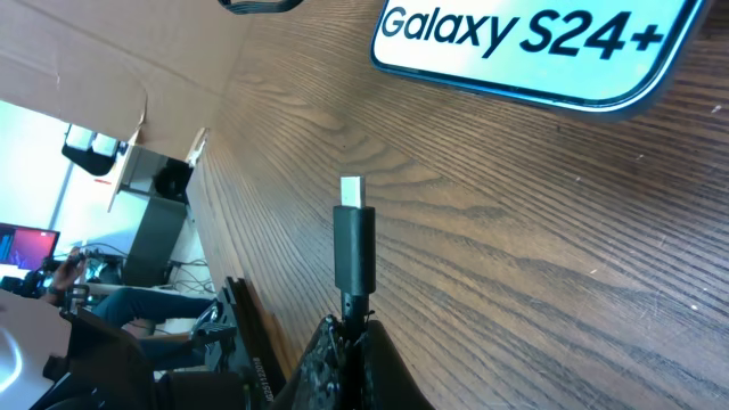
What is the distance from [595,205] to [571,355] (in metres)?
0.063

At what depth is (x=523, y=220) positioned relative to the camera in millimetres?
180

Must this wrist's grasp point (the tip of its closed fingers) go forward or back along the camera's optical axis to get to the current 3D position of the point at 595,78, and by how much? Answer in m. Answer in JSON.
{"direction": "back", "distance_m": 0.026}

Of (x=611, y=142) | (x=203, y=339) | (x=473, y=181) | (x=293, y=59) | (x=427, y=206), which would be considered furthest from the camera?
(x=293, y=59)

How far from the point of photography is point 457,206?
21.2 cm

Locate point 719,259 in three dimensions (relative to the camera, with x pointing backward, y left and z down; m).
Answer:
(-0.123, -0.121, 0.019)

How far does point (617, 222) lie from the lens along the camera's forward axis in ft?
0.488

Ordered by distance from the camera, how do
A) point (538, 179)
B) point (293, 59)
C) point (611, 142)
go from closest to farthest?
1. point (611, 142)
2. point (538, 179)
3. point (293, 59)

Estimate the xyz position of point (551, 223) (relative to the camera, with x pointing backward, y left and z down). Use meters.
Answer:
(-0.169, -0.087, 0.009)

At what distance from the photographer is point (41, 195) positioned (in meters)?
2.661

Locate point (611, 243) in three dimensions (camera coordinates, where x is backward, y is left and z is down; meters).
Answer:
(-0.148, -0.101, 0.016)

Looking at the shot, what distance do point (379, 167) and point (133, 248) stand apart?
10.417 feet

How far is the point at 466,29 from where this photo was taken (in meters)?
0.089

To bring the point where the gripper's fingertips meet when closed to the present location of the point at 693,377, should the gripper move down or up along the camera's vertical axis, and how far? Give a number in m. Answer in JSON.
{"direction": "down", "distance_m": 0.023}

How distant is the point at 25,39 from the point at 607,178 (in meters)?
0.718

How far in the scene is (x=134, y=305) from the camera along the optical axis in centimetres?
171.7

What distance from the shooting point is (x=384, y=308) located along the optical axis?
0.766 feet

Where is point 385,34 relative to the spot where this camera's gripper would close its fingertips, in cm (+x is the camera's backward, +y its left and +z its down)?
(-1.3, -0.7, -8.4)

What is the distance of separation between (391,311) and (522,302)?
0.276 feet

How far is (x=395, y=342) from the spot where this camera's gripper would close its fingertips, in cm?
13.5

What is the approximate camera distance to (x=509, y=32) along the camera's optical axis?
0.267ft

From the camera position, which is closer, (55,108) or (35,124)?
(55,108)

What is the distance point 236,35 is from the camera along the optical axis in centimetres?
63.5

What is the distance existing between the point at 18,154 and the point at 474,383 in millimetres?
3417

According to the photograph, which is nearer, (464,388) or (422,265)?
(464,388)

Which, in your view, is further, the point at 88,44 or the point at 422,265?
the point at 88,44
